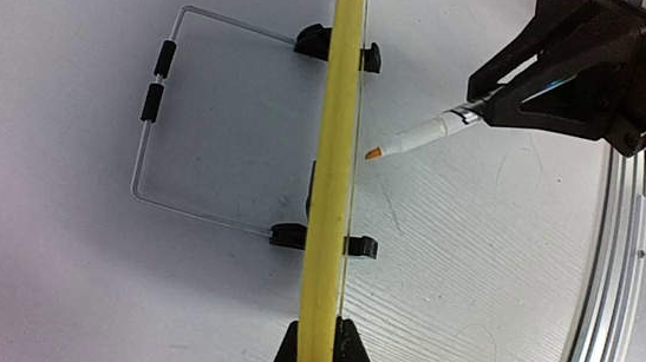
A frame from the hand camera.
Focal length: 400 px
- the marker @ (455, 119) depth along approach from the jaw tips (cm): 8.7
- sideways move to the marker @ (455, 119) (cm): right by 5.4
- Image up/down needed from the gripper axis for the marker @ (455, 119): up
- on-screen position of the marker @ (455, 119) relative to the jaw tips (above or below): above
